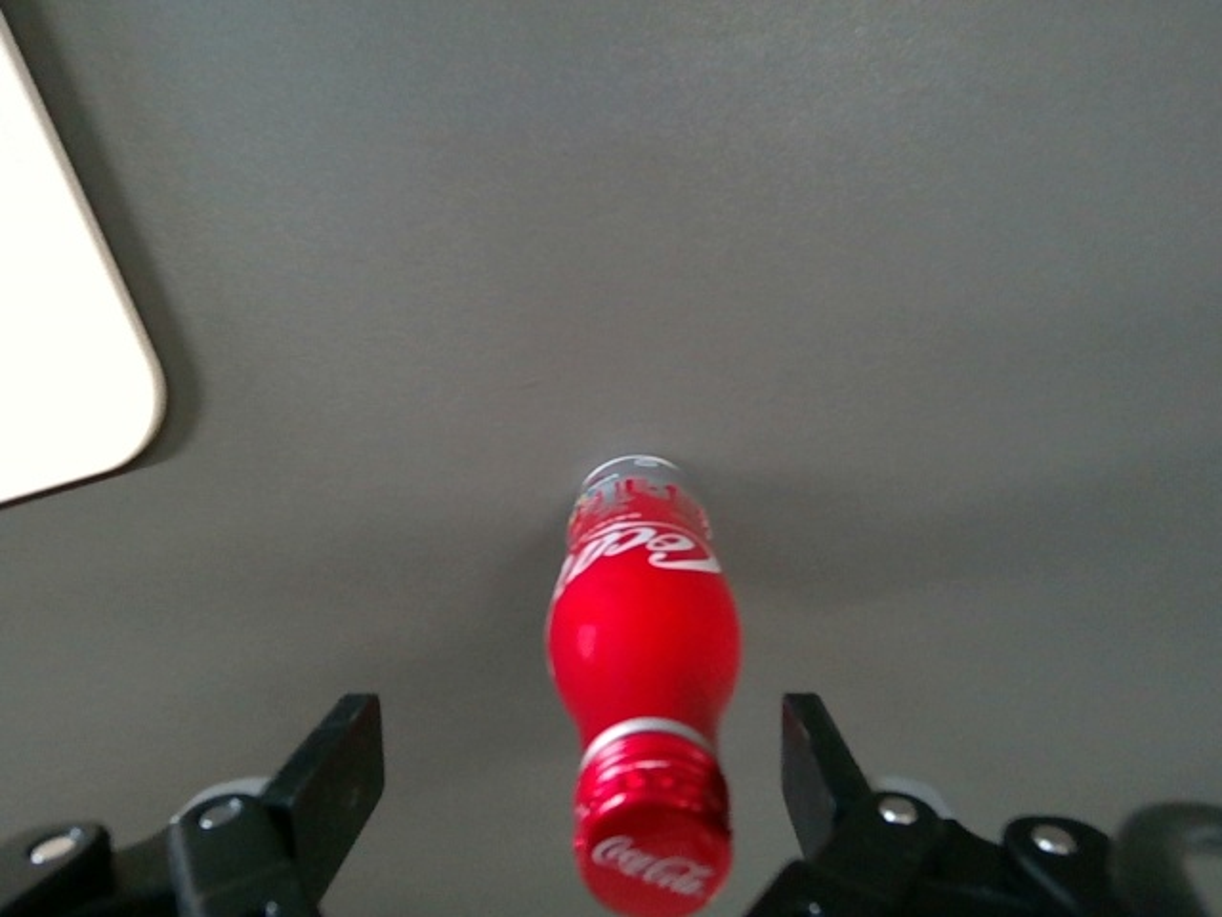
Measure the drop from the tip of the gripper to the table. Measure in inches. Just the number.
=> 5.9
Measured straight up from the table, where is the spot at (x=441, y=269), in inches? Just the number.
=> 0.0
